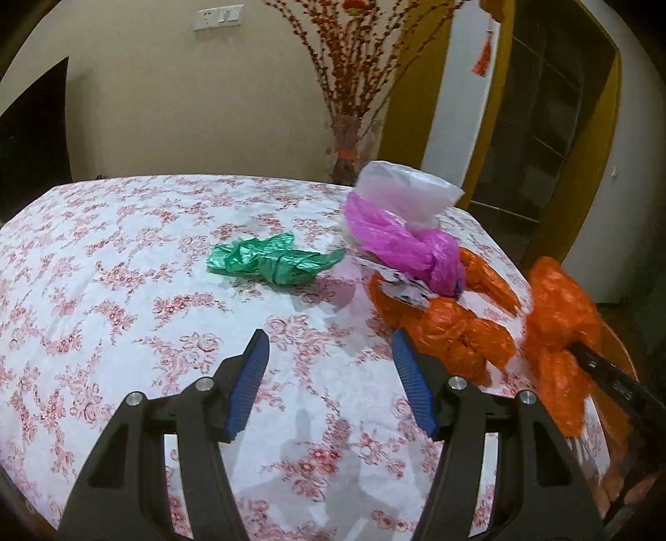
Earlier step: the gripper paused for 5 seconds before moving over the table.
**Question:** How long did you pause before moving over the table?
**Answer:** 5 seconds

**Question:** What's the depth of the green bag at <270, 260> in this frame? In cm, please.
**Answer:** 23 centimeters

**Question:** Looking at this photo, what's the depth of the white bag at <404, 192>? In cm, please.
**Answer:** 24 centimeters

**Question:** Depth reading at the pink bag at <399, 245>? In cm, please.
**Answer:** 21 centimeters

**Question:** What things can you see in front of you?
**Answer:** I can see crumpled plastic bags in green, purple, white and orange on a floral tablecloth, a vase of red-budded branches, a wall switch and my two gripper fingers.

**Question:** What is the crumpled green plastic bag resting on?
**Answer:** It is resting on a table covered with a floral tablecloth.

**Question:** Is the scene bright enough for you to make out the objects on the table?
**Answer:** Yes, the table is lit well enough for the objects on it to be seen clearly.

